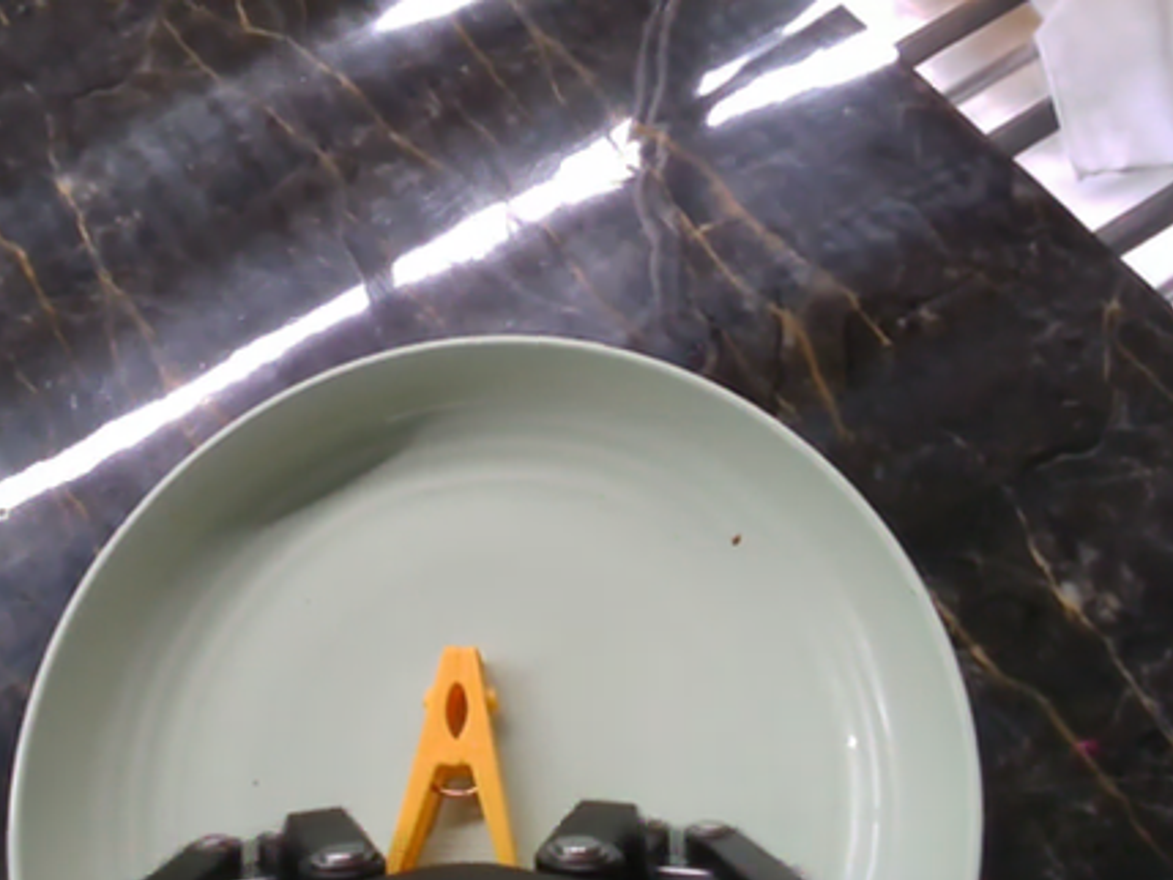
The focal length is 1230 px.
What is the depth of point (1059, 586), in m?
0.281
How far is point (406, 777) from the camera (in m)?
0.279
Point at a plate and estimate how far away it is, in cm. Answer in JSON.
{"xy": [518, 496], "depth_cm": 30.1}
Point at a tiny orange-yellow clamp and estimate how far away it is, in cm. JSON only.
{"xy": [457, 741], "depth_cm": 27.0}
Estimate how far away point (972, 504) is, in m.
0.292
